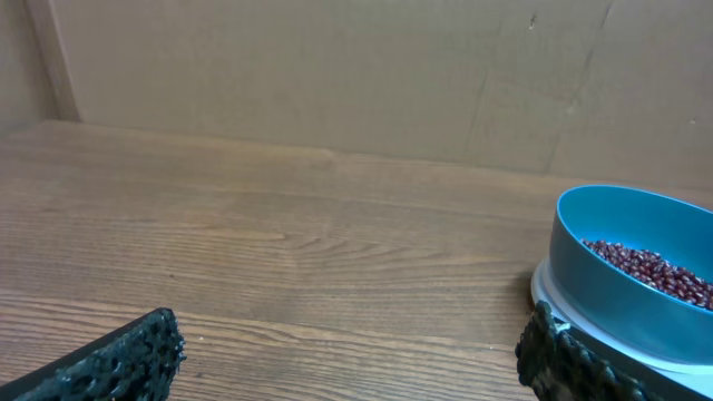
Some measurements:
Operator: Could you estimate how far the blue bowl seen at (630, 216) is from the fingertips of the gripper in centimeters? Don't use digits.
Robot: thirty-seven centimetres
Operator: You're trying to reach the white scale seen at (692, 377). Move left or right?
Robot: right
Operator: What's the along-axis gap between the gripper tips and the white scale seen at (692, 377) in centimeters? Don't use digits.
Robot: ten centimetres
